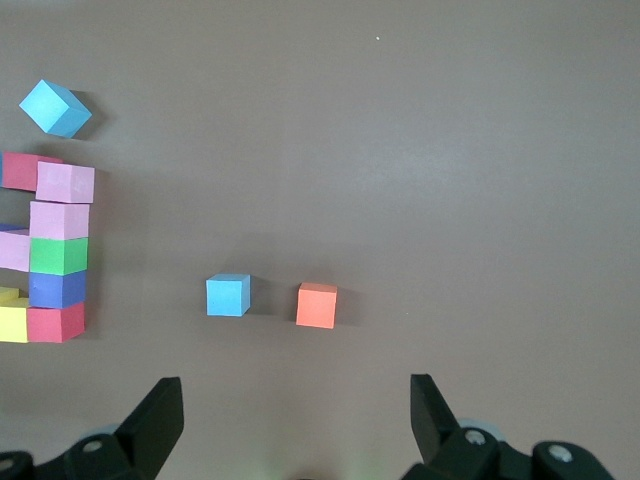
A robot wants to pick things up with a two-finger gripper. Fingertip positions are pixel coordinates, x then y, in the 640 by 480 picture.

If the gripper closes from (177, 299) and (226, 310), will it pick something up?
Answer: No

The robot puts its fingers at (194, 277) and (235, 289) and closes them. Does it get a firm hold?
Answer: No

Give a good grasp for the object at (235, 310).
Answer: [[233, 269], [234, 317]]

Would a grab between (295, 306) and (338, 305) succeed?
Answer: Yes

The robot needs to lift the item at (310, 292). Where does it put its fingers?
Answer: [[293, 301], [340, 306]]

